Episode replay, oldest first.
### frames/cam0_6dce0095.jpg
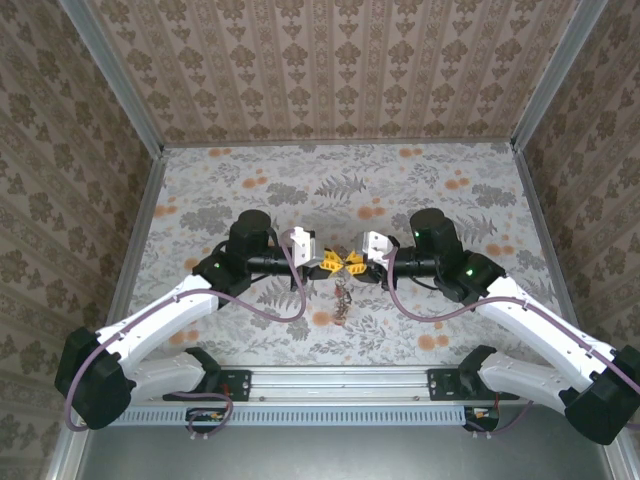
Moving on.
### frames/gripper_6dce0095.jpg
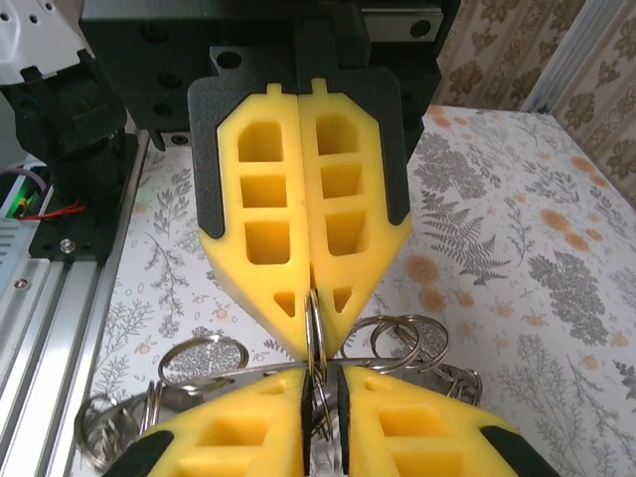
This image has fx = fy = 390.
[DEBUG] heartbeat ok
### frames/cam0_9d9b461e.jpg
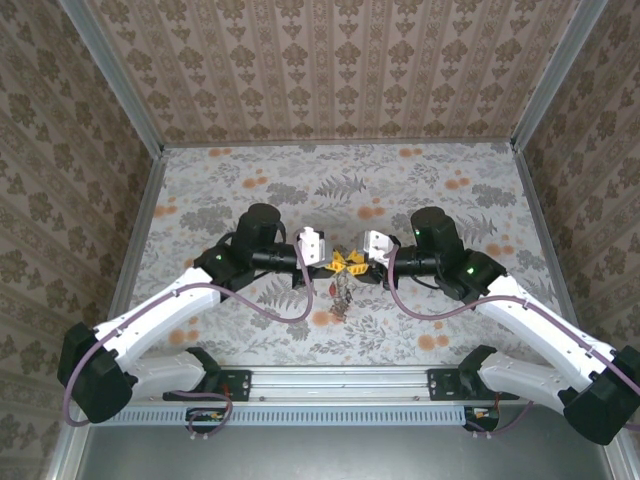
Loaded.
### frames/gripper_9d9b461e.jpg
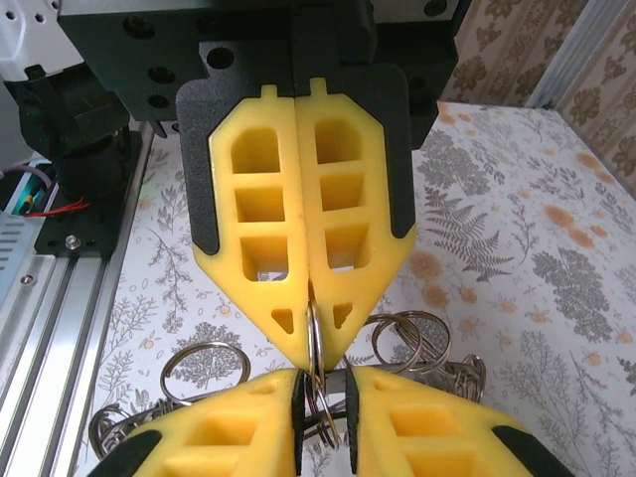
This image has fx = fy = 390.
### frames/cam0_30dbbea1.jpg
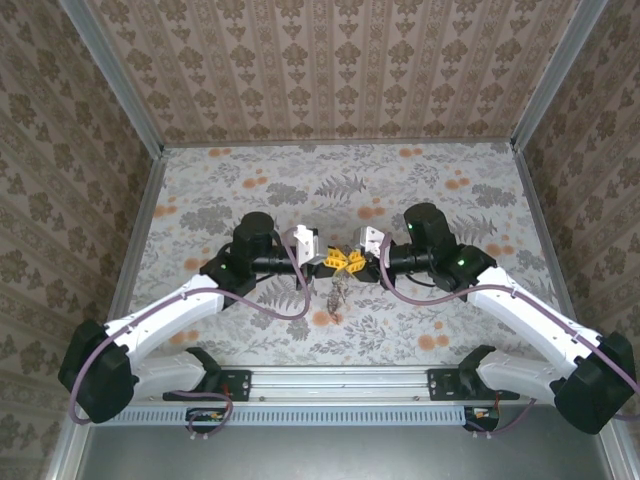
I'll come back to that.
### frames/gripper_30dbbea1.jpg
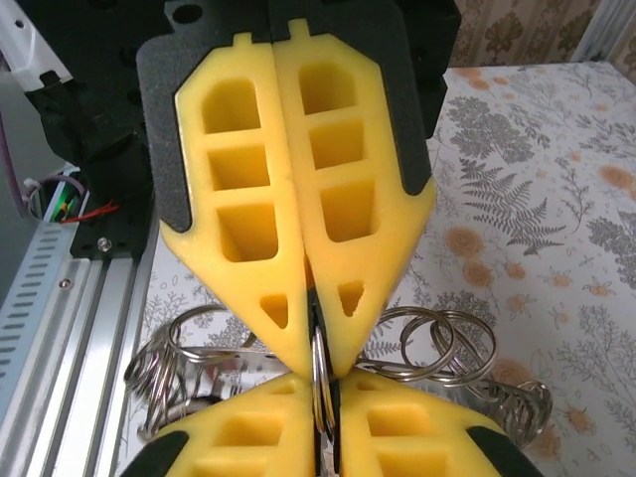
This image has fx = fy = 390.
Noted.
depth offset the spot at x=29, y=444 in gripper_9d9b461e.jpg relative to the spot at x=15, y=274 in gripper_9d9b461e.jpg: -8 centimeters
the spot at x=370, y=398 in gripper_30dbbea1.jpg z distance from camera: 7 centimeters
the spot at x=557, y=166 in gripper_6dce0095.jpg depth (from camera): 63 centimeters
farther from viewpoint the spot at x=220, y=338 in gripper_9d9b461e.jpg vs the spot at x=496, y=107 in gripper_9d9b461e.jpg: The spot at x=496, y=107 in gripper_9d9b461e.jpg
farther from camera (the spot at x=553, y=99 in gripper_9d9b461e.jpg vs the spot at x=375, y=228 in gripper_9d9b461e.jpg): The spot at x=553, y=99 in gripper_9d9b461e.jpg
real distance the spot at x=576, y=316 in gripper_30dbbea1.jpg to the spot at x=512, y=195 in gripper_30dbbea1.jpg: 16 centimeters
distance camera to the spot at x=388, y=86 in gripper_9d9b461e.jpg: 9 centimeters
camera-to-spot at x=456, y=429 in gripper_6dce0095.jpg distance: 6 centimeters
